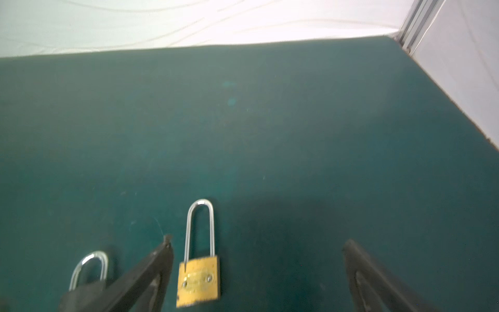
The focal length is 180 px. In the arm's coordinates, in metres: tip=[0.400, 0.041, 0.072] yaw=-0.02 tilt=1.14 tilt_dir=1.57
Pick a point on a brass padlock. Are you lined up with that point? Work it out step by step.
Brass padlock: at (198, 288)
Going straight down, the gripper lands at: (260, 266)
Error right in the image ~ -0.044 m
Error up in the image ~ -0.013 m
Image right, in the arm's axes = (cos(yaw), sin(yaw)) = (cos(-0.02), sin(-0.02)) = (1.000, -0.020)
Image up, in the arm's axes = (-sin(yaw), cos(yaw)) = (0.020, 1.000)
Move = error right * image right + error up * image up = -0.044 * (1.000, -0.020) + (-0.013) * (0.020, 1.000) = (-0.044, -0.012) m
Target = tip + move = (0.400, 0.041) + (-0.044, -0.012) = (0.356, 0.029) m
Length of the move = sqrt((-0.044)**2 + (-0.012)**2) = 0.046 m
Lined up (within 0.02 m)? 0.046 >= 0.02, so no
